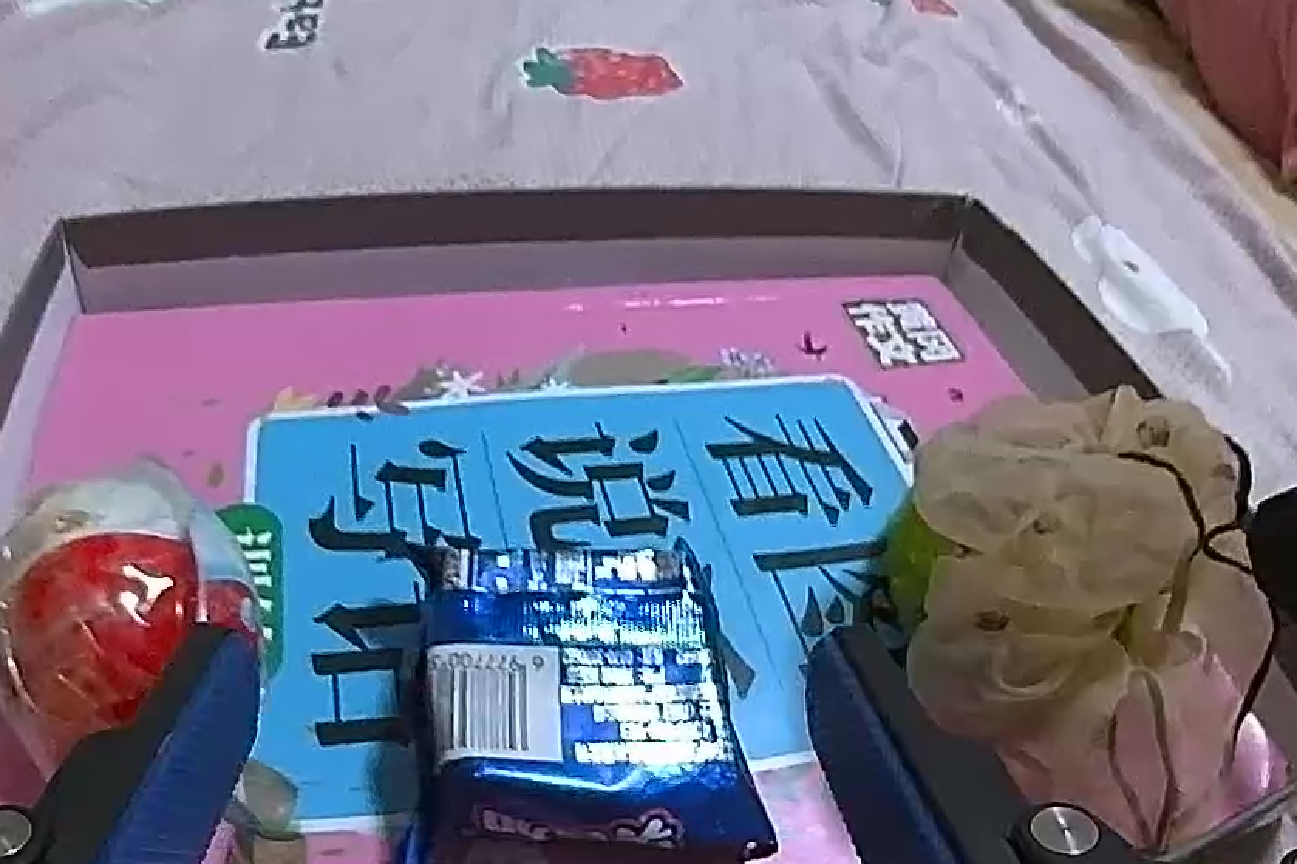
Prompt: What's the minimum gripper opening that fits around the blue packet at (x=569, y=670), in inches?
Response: 2.1 inches

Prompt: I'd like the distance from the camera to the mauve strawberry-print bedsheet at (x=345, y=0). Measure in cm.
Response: 44.5 centimeters

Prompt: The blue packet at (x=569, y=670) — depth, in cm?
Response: 15.9 centimeters

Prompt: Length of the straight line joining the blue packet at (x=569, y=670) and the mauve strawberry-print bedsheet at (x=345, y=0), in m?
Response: 0.388 meters

